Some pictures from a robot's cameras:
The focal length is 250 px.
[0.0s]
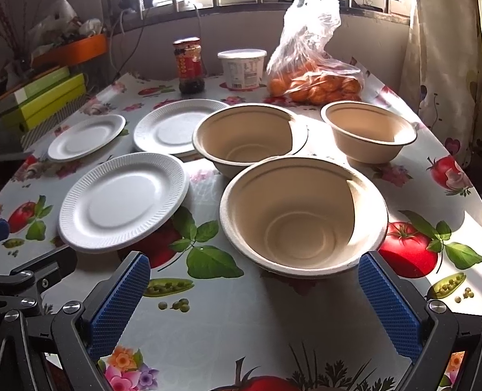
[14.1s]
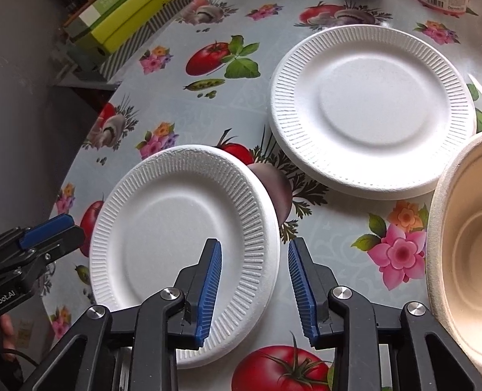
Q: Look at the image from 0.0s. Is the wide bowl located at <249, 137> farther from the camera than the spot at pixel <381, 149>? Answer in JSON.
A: {"estimate": true}
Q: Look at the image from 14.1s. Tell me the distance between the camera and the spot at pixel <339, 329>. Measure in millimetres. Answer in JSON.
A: {"estimate_mm": 66}
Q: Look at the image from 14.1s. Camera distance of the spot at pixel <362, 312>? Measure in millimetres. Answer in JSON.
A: {"estimate_mm": 67}
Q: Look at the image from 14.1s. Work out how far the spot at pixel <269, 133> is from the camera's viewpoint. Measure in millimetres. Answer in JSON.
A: {"estimate_mm": 203}
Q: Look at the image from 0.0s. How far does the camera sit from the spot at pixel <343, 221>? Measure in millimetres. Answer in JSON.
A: {"estimate_mm": 217}
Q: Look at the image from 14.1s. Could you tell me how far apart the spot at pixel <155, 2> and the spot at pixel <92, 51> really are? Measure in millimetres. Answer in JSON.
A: {"estimate_mm": 179}
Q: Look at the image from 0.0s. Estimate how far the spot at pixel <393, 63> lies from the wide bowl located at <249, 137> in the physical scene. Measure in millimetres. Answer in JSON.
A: {"estimate_mm": 673}
